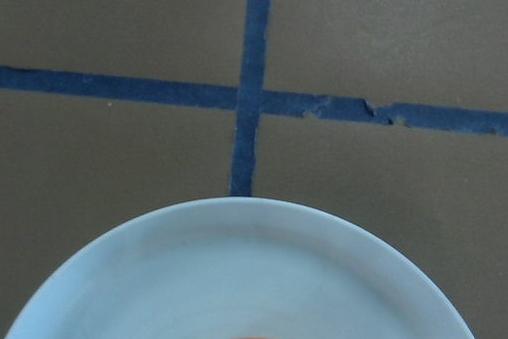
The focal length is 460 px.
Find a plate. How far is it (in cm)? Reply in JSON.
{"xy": [192, 275], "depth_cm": 17.8}
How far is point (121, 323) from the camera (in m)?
0.178
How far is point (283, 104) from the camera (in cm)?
18.8
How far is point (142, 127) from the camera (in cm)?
18.9
